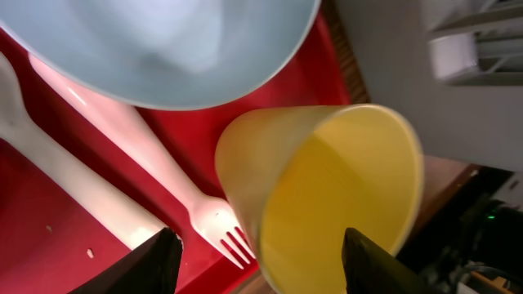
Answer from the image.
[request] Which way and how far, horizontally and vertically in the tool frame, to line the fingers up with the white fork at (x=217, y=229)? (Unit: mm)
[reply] 28mm to the left, then 51mm down.
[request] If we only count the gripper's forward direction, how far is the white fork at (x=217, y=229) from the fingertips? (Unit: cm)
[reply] 6.1cm.
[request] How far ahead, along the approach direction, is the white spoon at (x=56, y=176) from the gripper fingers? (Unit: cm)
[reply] 3.0cm.
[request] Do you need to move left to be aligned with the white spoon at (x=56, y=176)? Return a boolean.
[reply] True
